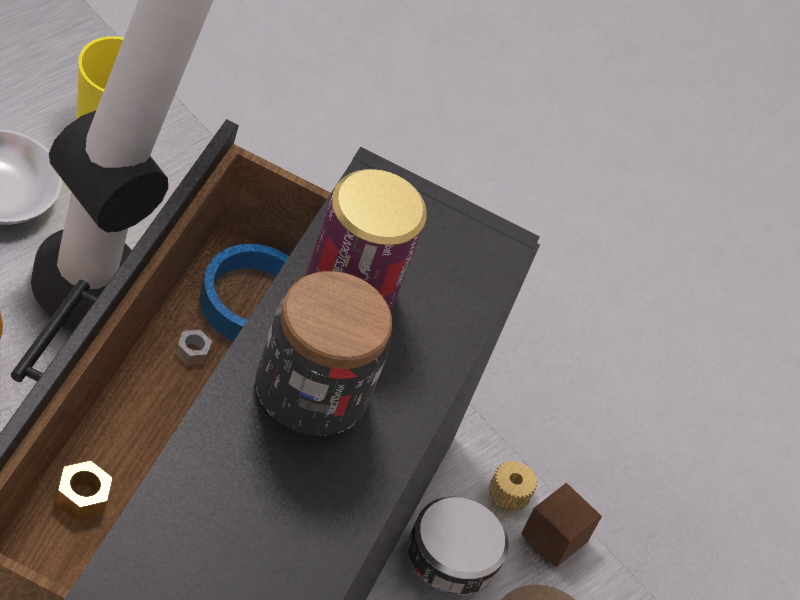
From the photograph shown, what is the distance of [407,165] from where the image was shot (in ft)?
11.024

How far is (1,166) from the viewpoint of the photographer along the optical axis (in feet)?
7.639

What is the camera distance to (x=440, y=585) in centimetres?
214.9

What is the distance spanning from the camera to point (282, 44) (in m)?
3.444

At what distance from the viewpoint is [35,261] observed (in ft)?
7.332

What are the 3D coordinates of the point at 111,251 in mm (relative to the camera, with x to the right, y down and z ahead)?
(-257, -43, 2192)

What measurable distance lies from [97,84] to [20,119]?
8.4 centimetres

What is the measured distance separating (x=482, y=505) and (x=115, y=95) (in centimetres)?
48.7

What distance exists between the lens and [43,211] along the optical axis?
7.467 ft

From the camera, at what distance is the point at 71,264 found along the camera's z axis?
2.207 metres

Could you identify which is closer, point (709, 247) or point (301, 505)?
point (301, 505)

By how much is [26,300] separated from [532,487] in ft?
1.610

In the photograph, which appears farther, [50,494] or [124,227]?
[124,227]

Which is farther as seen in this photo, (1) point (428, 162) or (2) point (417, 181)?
(1) point (428, 162)

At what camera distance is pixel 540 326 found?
3.241 m

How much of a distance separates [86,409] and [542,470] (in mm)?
1201

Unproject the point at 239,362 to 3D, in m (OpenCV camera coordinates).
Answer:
(-0.123, 0.048, 1.890)
